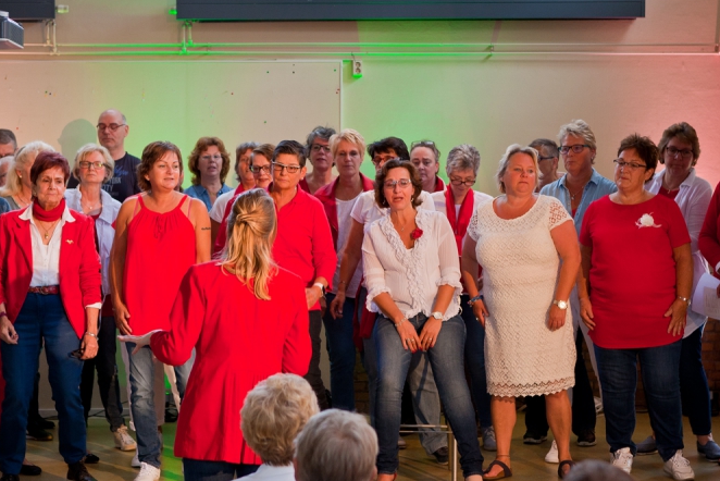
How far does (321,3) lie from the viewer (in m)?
6.57

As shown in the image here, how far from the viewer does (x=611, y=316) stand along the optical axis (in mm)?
4547

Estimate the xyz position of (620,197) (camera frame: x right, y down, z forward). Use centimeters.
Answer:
(120, -20, 458)

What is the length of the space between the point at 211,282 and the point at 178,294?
13 centimetres

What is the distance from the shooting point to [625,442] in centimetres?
463

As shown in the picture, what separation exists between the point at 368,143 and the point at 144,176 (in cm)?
246

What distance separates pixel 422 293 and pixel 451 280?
146mm

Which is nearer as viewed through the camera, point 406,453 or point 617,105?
point 406,453

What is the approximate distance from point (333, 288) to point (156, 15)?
2864 mm

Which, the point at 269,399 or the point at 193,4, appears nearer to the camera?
the point at 269,399

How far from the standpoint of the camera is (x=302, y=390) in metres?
2.56

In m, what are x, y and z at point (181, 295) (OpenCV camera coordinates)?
(-0.60, 0.18, 3.22)

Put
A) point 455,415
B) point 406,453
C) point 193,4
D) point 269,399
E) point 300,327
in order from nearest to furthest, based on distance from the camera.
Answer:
1. point 269,399
2. point 300,327
3. point 455,415
4. point 406,453
5. point 193,4

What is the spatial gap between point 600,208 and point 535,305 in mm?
602

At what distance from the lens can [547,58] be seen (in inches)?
267

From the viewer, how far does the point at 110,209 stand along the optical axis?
511 centimetres

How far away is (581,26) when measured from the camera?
6.80 meters

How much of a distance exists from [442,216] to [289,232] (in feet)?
2.35

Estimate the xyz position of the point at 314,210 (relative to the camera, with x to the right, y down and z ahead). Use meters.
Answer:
(-0.21, -0.14, 4.60)

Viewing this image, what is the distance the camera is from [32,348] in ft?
14.1

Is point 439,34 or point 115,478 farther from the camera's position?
point 439,34

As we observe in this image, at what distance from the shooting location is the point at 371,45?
6.74 meters

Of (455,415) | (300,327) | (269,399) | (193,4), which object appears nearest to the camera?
(269,399)
